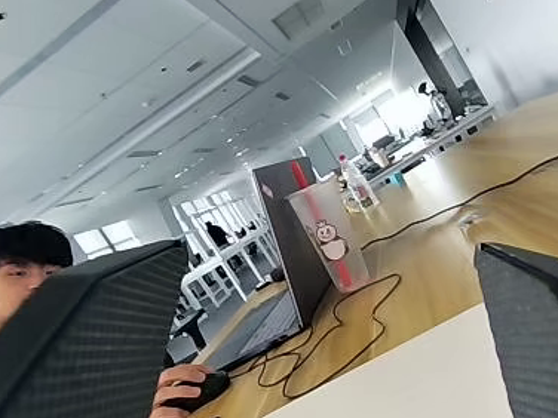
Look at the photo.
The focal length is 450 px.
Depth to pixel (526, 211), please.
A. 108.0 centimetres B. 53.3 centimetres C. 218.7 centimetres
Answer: B
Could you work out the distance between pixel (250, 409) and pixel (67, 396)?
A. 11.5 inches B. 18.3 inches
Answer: B
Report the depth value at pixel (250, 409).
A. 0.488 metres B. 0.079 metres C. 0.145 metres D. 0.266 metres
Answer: A
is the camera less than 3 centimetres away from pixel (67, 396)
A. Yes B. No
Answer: B
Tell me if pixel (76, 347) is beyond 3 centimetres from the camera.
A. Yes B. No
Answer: A
